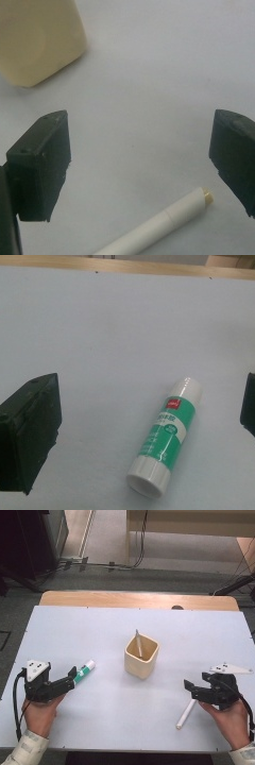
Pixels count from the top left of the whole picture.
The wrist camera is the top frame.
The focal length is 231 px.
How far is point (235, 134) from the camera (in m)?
0.08
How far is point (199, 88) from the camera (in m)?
0.18
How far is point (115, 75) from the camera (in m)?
0.20
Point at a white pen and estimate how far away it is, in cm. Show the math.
Location: (154, 225)
Endpoints: (150, 219), (161, 238)
Span in the image = √((161 − 150)² + (238 − 219)²) = 22 px
Physical span ≈ 1.3 cm
Depth = focal length × physical span ÷ span in the image = 231 × 1.3 ÷ 22 = 13.7 cm
